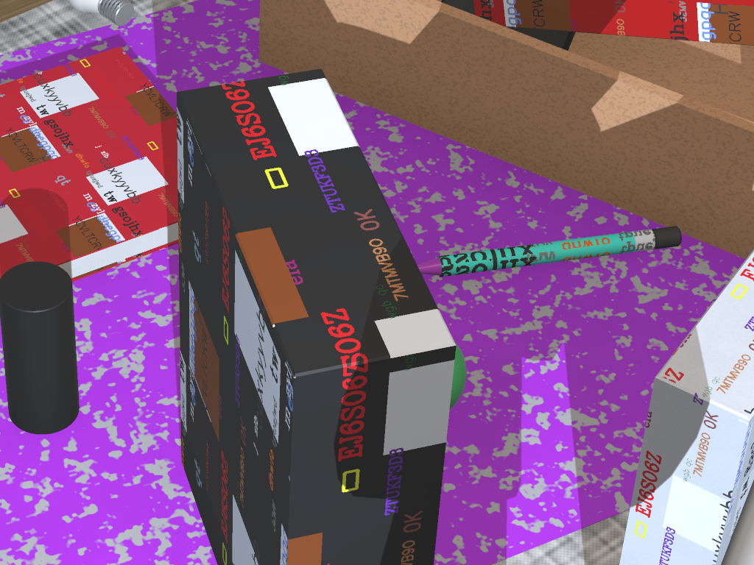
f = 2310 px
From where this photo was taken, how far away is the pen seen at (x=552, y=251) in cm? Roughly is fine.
109
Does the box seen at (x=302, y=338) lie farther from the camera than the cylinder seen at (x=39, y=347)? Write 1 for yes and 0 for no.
0
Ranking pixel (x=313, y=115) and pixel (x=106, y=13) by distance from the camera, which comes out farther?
pixel (x=106, y=13)
